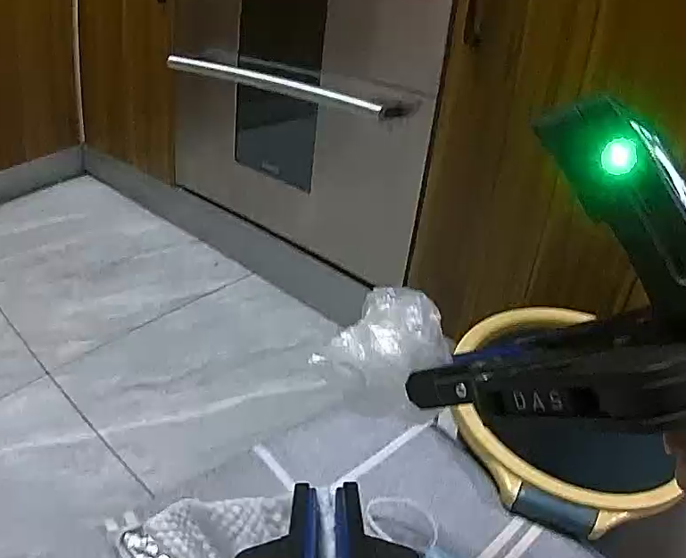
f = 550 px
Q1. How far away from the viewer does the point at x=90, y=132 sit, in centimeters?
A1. 136.1

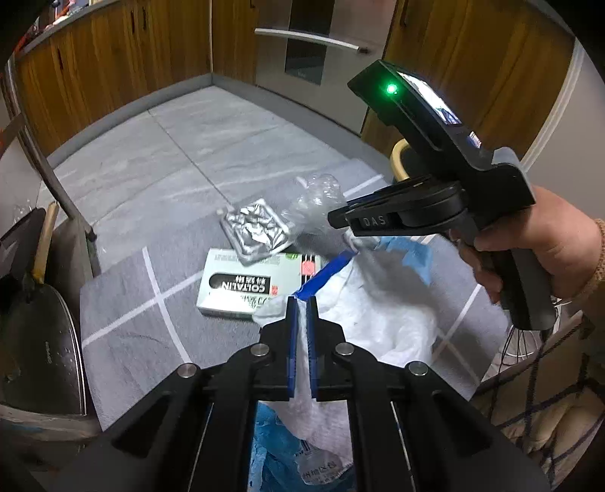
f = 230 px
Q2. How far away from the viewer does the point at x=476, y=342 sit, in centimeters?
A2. 22.8

